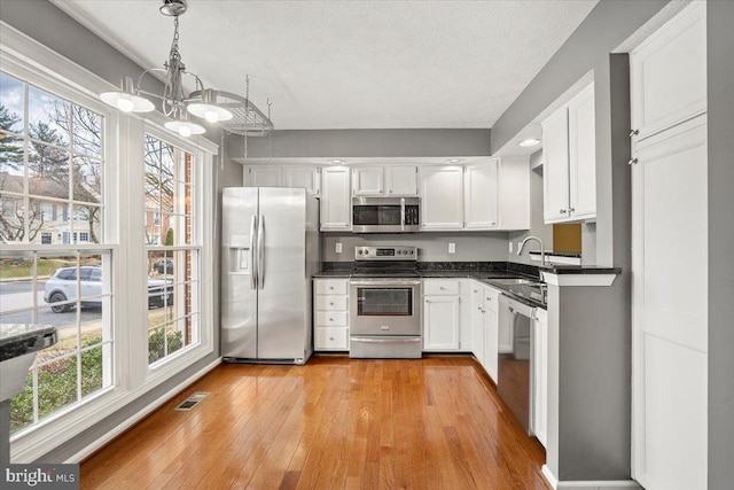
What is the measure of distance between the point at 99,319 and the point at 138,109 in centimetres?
146

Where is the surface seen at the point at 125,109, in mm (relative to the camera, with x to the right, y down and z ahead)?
(-1064, -597, 1716)

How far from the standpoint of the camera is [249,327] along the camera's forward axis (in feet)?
13.1

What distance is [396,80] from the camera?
9.86 ft

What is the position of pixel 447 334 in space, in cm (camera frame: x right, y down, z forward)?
(87, 97, 421)

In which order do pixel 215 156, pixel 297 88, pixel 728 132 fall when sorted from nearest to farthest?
pixel 728 132 < pixel 297 88 < pixel 215 156

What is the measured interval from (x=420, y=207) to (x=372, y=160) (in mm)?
775

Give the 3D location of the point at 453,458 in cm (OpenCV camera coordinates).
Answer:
(50, 122, 223)

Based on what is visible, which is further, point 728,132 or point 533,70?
point 533,70

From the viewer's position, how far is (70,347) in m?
2.28

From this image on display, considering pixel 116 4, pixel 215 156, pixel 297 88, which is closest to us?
pixel 116 4

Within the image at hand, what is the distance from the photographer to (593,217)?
227 centimetres

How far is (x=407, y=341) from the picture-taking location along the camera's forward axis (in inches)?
163

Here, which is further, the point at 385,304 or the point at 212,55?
the point at 385,304

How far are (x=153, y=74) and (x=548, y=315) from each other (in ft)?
10.2

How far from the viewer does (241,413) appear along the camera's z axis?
2.83 metres

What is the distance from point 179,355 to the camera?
129 inches

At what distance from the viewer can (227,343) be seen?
13.1 ft

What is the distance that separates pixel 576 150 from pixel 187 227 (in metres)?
3.21

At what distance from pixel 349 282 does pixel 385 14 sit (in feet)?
8.84

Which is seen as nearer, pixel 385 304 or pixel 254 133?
pixel 254 133

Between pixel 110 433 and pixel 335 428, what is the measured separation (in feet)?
4.58

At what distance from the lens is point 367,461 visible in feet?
7.22
